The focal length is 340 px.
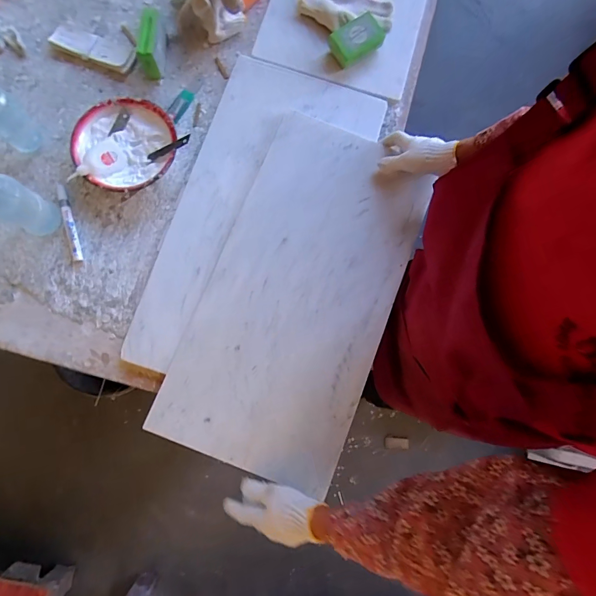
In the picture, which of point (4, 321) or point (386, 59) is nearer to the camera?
point (4, 321)

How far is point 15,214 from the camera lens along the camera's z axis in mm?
520

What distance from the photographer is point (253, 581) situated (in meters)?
1.224

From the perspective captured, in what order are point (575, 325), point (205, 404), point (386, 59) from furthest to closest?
point (386, 59), point (205, 404), point (575, 325)

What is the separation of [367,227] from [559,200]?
39.8 centimetres

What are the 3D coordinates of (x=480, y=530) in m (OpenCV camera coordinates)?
(0.157, 0.200, 0.289)

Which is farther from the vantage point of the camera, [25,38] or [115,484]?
[115,484]

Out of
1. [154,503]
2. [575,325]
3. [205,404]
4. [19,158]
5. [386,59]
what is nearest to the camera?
[575,325]

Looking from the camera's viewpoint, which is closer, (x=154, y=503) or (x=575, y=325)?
(x=575, y=325)

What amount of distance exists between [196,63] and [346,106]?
0.315 metres

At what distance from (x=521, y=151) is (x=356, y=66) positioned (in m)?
0.534

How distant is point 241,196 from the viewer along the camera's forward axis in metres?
0.613

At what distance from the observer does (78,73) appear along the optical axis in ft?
2.173

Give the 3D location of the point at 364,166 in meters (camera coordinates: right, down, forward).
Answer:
(0.123, -0.242, 0.621)

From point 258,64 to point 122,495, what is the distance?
143.9cm

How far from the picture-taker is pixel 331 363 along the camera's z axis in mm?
564

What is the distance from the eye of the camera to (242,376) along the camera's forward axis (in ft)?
1.808

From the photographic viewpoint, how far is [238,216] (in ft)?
1.983

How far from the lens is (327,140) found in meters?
0.640

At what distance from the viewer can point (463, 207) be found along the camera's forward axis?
32.5 centimetres

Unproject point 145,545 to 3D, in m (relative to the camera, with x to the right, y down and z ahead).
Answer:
(-0.562, 0.908, 1.234)

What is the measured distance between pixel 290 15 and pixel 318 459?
0.857 meters

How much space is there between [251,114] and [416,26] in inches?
15.56
